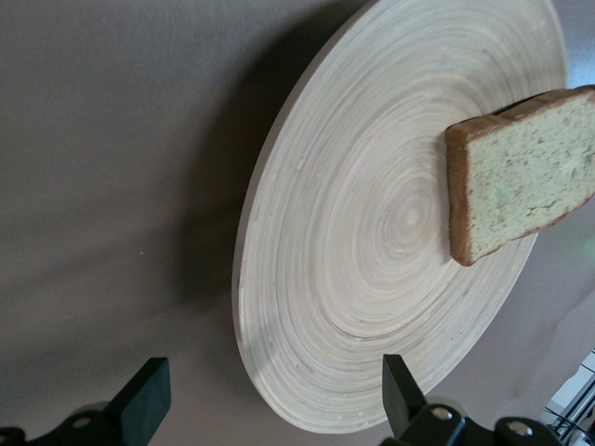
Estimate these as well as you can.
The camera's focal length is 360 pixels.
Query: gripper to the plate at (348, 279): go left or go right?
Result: right
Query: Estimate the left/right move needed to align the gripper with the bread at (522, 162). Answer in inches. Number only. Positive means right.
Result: +7
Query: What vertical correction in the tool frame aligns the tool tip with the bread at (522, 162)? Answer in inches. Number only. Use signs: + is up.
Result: +4
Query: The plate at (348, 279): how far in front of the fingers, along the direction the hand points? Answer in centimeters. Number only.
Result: 8
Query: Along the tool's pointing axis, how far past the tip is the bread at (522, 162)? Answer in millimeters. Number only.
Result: 103
